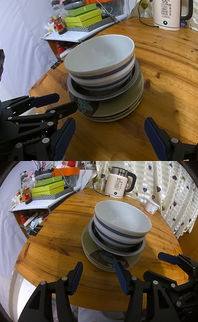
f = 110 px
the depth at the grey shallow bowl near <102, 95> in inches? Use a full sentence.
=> The photo places the grey shallow bowl near <102, 95> at a depth of 5.8 inches.
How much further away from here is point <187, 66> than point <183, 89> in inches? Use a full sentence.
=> Relative to the camera, point <187, 66> is deeper than point <183, 89> by 1.4 inches.
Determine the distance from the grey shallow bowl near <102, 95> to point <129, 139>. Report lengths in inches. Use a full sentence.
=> The straight-line distance between the grey shallow bowl near <102, 95> and point <129, 139> is 3.4 inches.
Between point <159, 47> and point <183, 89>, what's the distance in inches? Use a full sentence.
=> The straight-line distance between point <159, 47> and point <183, 89> is 6.8 inches.
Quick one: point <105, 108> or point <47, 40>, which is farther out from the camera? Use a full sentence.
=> Measured from the camera, the farther of point <47, 40> and point <105, 108> is point <47, 40>.
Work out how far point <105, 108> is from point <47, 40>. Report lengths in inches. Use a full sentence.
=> As the crow flies, point <105, 108> to point <47, 40> is 44.1 inches.
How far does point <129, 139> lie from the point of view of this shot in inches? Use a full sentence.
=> The depth at point <129, 139> is 5.7 inches.
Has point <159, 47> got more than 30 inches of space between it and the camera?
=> No.
